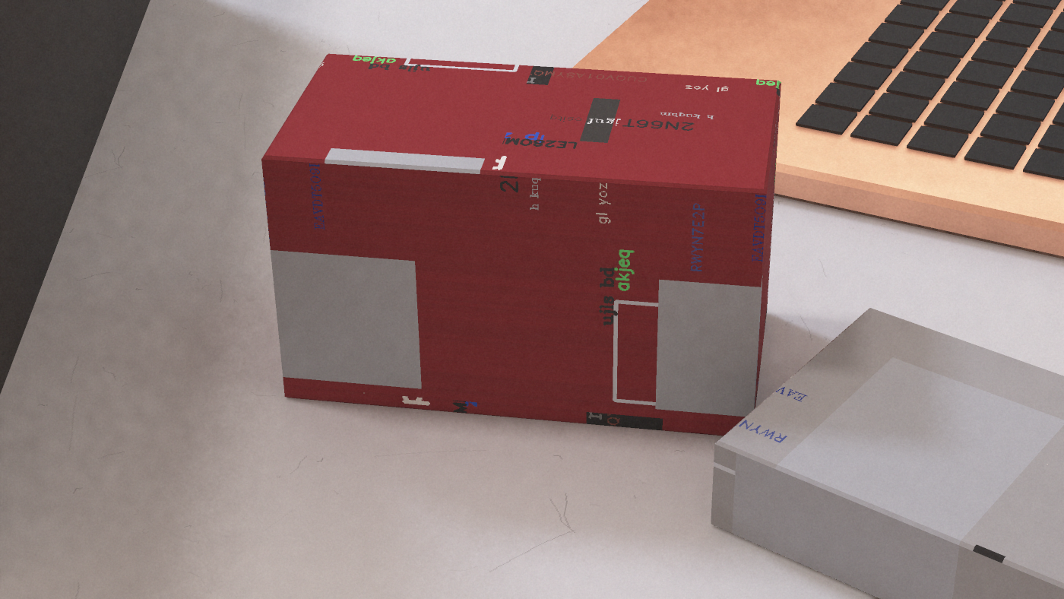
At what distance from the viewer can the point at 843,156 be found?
23.95 inches

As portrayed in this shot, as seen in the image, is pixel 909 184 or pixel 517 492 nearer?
pixel 517 492

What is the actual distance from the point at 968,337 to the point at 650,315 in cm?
11.0

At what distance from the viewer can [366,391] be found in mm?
510

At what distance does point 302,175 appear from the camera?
18.81 inches

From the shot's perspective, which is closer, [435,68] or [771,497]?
[771,497]

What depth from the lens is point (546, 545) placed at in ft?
1.514

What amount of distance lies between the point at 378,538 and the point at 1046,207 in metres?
0.242

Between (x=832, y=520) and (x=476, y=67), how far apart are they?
165 millimetres

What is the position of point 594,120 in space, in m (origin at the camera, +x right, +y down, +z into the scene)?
(0.016, -0.047, 0.492)

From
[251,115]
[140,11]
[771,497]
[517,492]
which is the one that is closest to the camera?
[771,497]

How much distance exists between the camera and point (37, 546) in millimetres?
464

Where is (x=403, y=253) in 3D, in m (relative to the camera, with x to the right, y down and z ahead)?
(-0.033, -0.012, 0.485)

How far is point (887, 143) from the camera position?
615 millimetres

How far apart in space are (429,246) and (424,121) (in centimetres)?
3.5

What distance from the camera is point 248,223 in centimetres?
60.0

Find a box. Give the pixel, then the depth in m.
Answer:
(525, 241), 0.477 m

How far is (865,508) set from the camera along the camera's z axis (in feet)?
1.419
